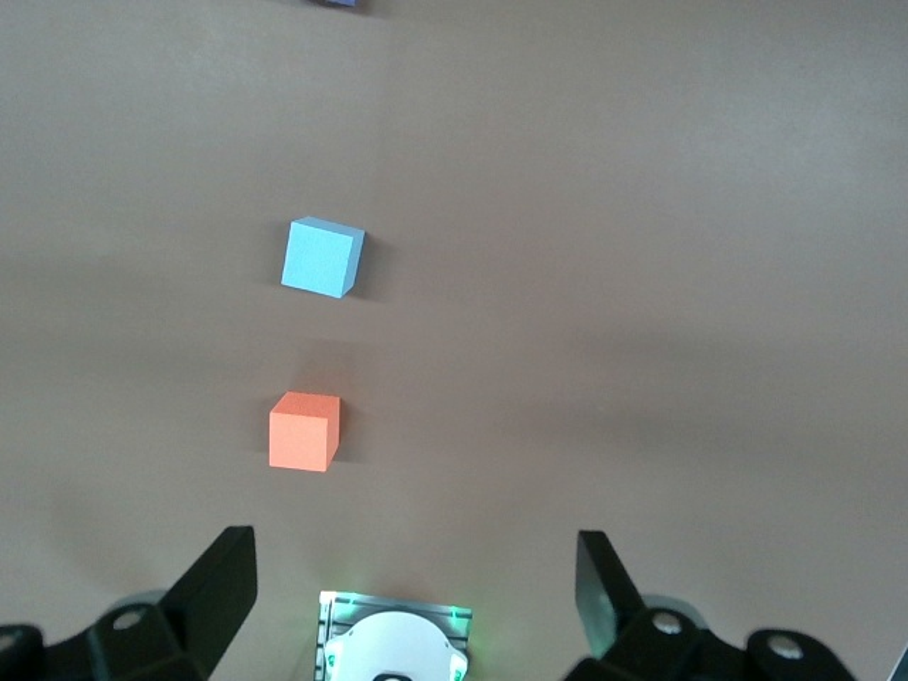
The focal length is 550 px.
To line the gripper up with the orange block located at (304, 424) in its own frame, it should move 14.4 cm to the left and 7.2 cm down.
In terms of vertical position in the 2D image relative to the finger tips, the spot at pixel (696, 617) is further down.
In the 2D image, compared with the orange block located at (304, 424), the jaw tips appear lower.
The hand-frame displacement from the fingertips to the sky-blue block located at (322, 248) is 11.1 cm to the left, 10.6 cm up and 36.1 cm forward.
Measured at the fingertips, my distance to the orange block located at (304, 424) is 43.0 cm.
